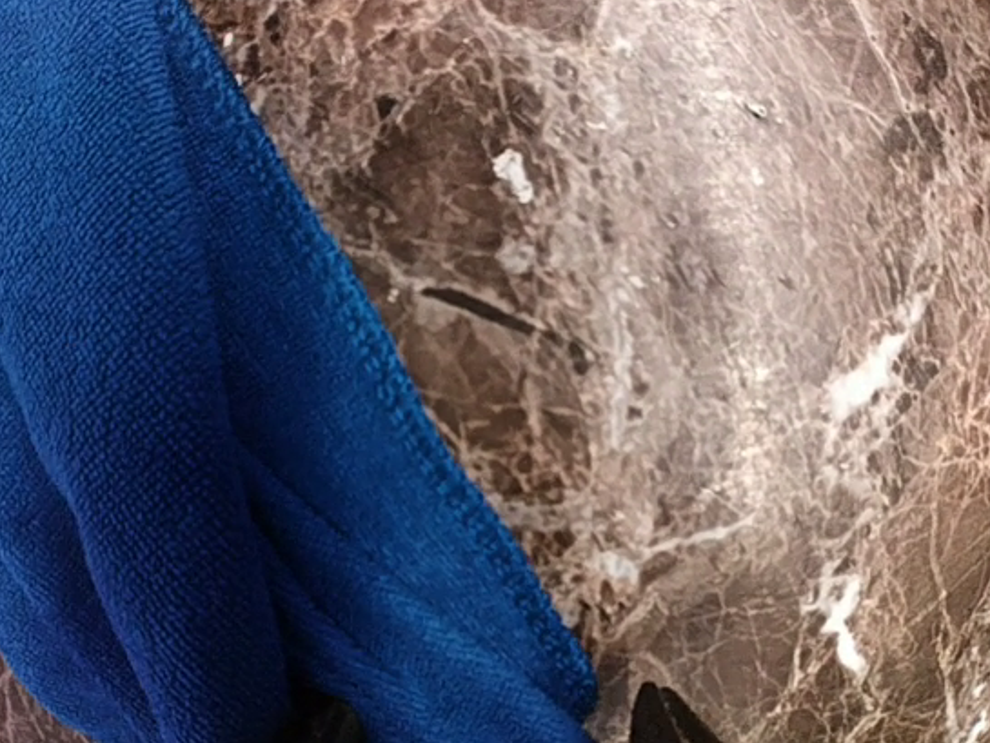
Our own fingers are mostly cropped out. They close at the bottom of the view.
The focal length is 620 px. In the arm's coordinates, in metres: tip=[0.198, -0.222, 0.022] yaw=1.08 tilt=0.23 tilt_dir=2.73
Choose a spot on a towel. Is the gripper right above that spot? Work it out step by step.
Towel: pixel (209, 507)
Where the gripper would land: (497, 723)
Error right in the picture ≈ -0.037 m
Error up in the picture ≈ 0.043 m
Picture right, in the arm's axes = (cos(yaw), sin(yaw)) = (cos(1.08), sin(1.08)) = (0.471, 0.882)
Picture up, in the arm's axes = (-sin(yaw), cos(yaw)) = (-0.882, 0.471)
Move = error right × picture right + error up × picture up = -0.037 × (0.471, 0.882) + 0.043 × (-0.882, 0.471) = (-0.055, -0.012) m
Goal = tip + move = (0.198, -0.222) + (-0.055, -0.012) = (0.143, -0.234) m
Length of the move = √((-0.055)² + (-0.012)²) = 0.056 m
Lined up (within 0.02 m)? 0.056 ≥ 0.02, so no
